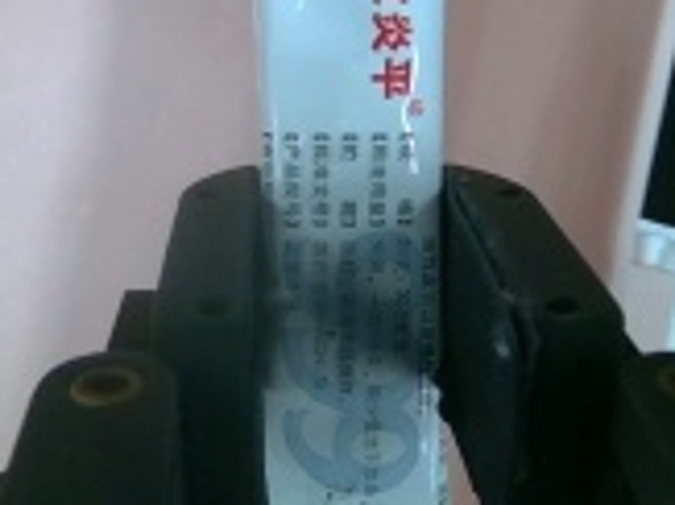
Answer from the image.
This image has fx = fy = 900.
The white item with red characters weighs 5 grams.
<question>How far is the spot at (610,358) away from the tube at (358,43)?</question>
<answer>1.5 inches</answer>
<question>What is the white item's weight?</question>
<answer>5 grams</answer>
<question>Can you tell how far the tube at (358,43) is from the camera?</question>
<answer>3.5 inches</answer>
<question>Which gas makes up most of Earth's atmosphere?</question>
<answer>Nitrogen makes up most of Earth's atmosphere.</answer>
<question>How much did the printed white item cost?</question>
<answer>I can't tell its price from the photo.</answer>
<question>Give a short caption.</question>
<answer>A black gripper holds a shiny white item printed with red and dark characters.</answer>
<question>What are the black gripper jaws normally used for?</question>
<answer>They are used for grasping and holding objects.</answer>
